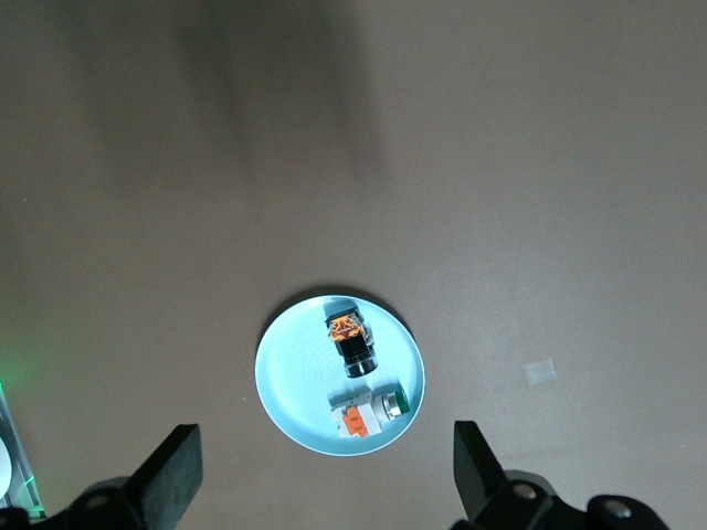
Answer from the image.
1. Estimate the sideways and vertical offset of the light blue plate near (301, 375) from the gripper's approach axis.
You'd move 0.05 m to the left and 0.08 m down.
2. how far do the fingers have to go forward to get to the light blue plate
0.31 m or so.
